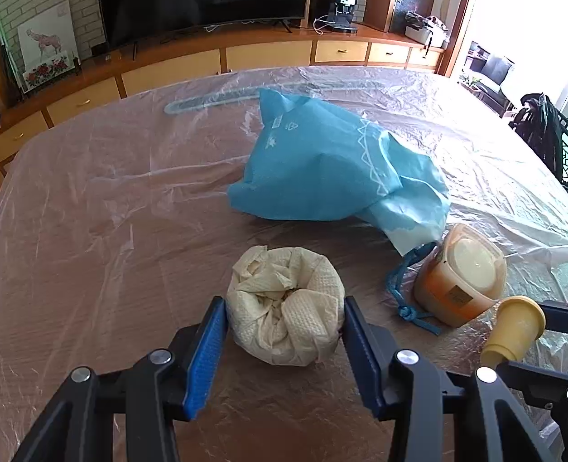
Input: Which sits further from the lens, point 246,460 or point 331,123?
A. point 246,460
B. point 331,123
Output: B
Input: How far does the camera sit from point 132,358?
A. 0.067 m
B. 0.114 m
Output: B
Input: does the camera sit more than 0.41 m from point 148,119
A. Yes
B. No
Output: B
